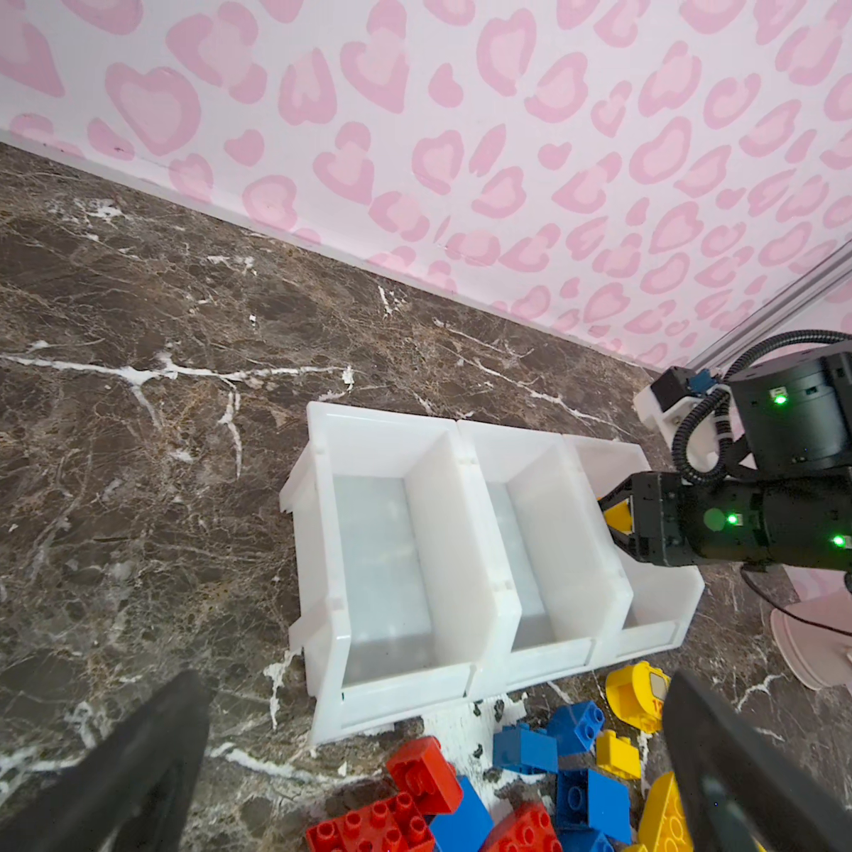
[request] If the blue brick at (578, 720) were pushed directly away from the centre of the photo, which way would it move in the image, left or right?
(A) left
(B) right
[reply] B
[request] If the gripper is at the image centre, which way, right or left, must it move in the image to get away from the blue brick at (578, 720)?
(A) right
(B) left
[reply] B
